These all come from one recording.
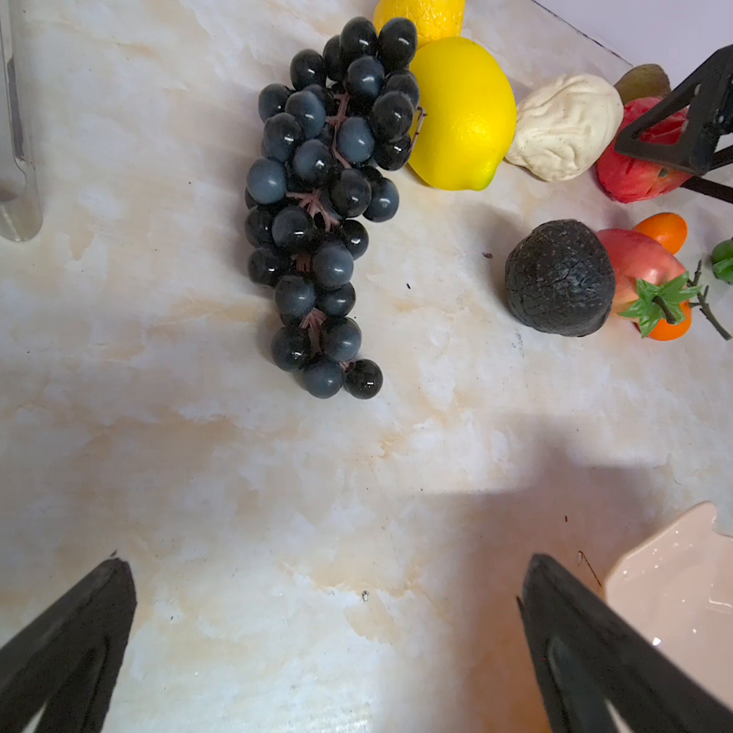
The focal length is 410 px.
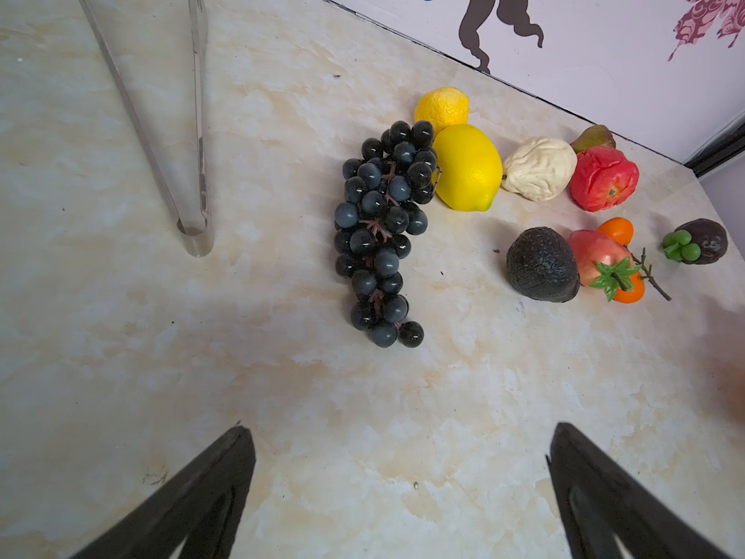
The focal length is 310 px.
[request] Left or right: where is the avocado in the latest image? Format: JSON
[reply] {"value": "right"}
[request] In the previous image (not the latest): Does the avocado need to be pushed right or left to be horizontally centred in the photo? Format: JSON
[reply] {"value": "left"}
